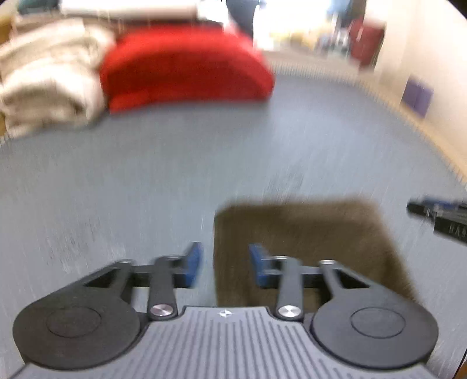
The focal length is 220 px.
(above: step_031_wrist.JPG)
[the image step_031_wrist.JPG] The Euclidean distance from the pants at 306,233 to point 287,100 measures 0.681m.
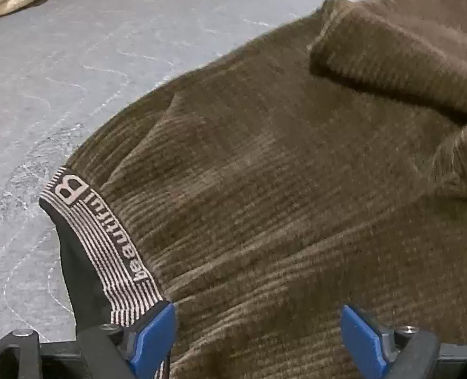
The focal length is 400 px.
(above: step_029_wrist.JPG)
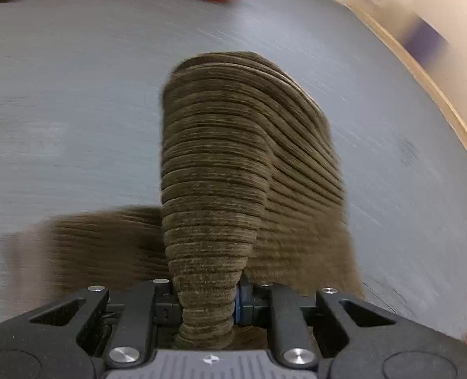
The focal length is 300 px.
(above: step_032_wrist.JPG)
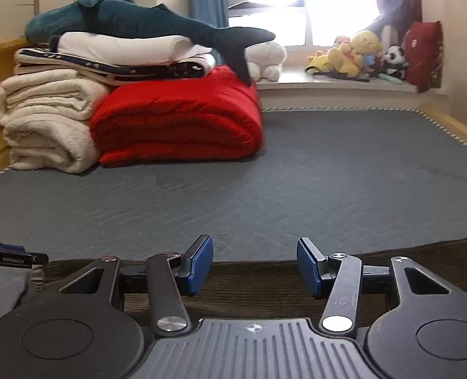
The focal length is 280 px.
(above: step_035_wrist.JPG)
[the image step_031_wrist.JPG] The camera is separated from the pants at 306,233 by 0.269m.
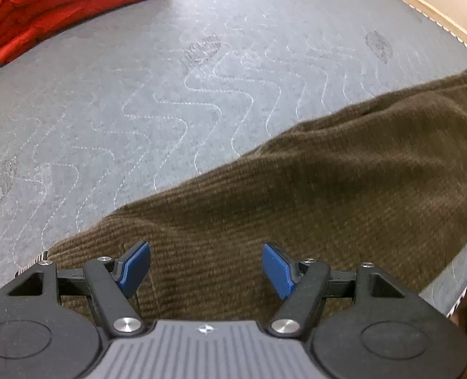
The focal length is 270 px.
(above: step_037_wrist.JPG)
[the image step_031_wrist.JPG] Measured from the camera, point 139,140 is 0.539m away.
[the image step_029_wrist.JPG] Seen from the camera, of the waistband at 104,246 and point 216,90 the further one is point 216,90.
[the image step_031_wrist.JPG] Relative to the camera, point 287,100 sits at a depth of 0.778m.
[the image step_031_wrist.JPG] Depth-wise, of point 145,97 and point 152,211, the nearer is point 152,211.
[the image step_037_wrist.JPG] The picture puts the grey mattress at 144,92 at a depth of 0.382m.
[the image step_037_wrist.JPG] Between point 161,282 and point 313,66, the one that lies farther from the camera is point 313,66.
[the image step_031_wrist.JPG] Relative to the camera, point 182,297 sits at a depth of 0.276m.
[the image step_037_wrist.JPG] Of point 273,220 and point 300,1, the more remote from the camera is point 300,1.
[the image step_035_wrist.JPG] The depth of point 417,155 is 0.783m.
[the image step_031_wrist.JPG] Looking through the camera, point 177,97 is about 0.664m away.
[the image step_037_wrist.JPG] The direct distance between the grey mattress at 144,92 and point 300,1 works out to 0.541m.
